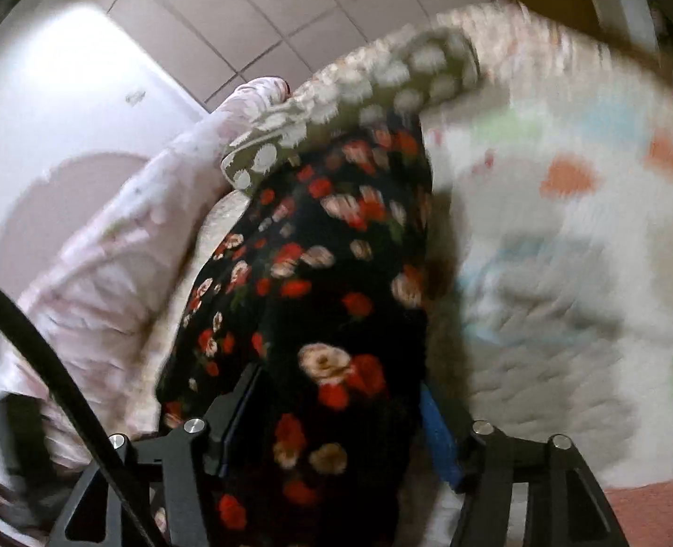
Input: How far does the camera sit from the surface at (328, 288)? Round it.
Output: ~12 centimeters
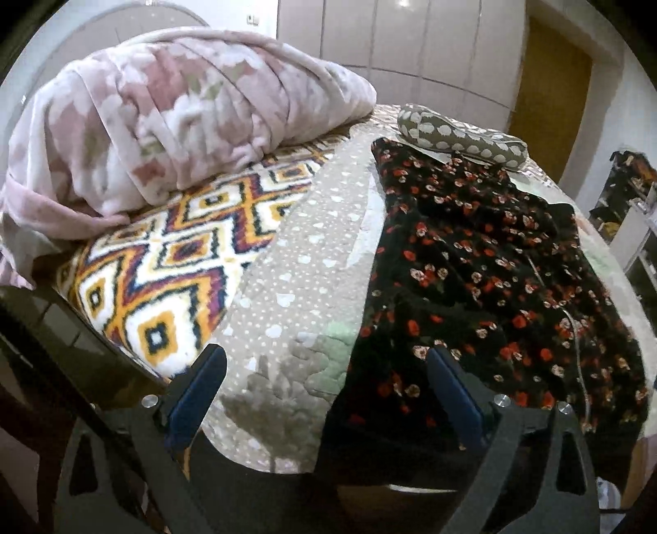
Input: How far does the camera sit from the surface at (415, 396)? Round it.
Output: ~15 centimeters
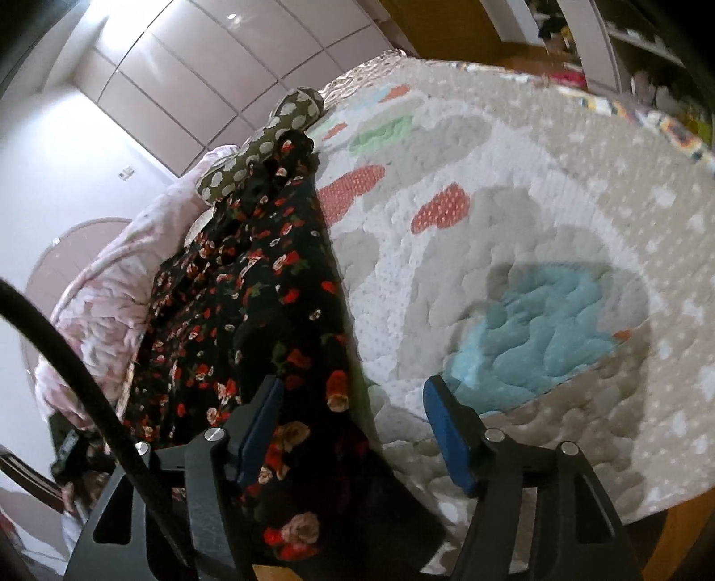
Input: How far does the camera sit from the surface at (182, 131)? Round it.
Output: ~156 centimeters
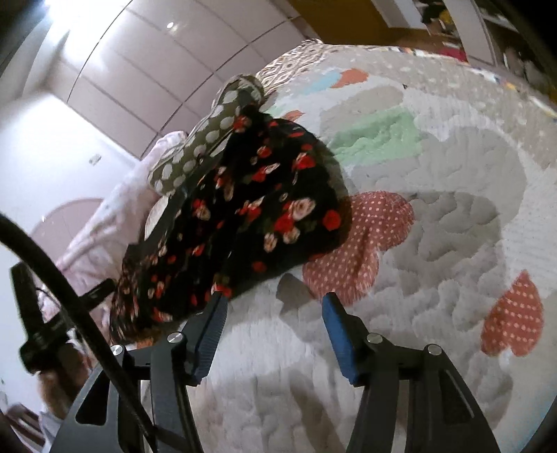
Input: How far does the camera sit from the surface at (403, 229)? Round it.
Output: ~12 centimeters
